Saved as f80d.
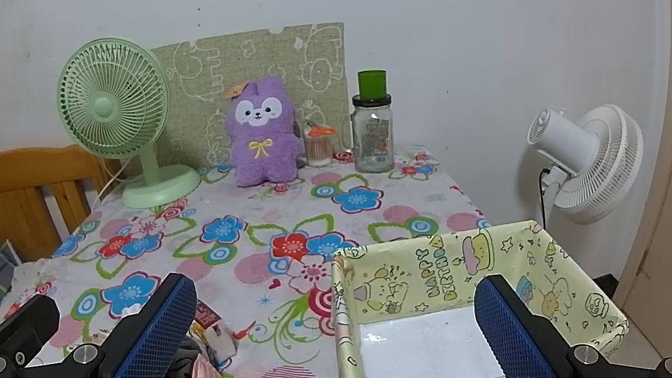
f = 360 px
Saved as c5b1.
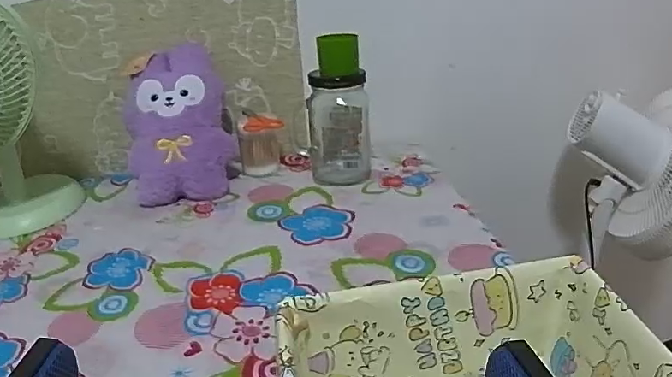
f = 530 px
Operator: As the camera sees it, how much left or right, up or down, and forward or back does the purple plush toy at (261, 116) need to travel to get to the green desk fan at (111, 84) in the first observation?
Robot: Left: 21.8 centimetres, then up: 3.4 centimetres, then back: 17.9 centimetres
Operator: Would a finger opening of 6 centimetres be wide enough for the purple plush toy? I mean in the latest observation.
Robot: No
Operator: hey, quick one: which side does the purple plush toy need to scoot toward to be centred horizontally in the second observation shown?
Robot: Right
